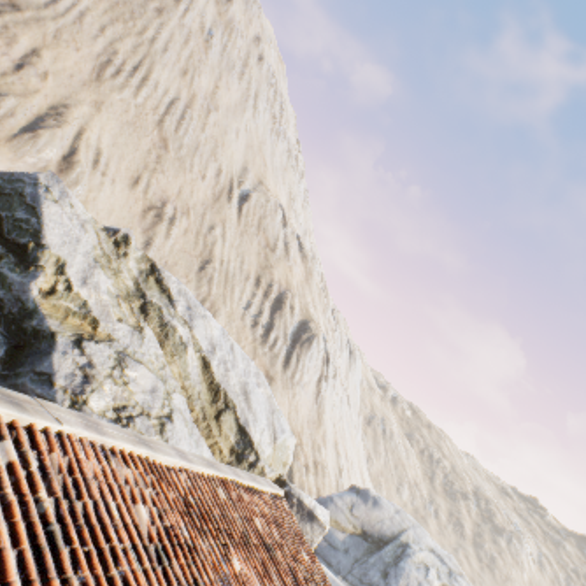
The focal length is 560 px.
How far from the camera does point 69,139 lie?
123 feet

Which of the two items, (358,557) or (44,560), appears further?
(358,557)

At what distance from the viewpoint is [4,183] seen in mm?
17554

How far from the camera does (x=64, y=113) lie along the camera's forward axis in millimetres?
38228

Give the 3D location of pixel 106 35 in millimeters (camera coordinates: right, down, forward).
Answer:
(-14112, -19963, 47190)

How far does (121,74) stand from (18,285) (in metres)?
36.0

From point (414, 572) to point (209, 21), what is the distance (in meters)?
60.8

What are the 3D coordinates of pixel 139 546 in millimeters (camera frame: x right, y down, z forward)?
(-1336, 2281, 5209)

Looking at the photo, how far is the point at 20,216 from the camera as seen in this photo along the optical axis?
54.7 ft

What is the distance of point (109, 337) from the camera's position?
15.8 meters

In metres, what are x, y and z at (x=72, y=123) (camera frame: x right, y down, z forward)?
(-13.37, -10.49, 37.89)

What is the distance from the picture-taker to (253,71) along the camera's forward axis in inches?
2805

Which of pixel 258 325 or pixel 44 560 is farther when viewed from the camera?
pixel 258 325

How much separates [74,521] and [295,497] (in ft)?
49.5

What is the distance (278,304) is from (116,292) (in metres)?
32.3

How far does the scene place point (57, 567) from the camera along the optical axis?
13.6ft

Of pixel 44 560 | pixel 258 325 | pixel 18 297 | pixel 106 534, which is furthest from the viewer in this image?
pixel 258 325

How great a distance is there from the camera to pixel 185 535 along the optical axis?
6.29 m

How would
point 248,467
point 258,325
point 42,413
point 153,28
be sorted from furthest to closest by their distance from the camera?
point 153,28 > point 258,325 > point 248,467 > point 42,413

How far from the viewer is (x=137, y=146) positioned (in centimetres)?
4463

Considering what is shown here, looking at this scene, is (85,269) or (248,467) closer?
(85,269)

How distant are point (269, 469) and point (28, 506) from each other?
14915 millimetres

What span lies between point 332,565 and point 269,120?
2441 inches
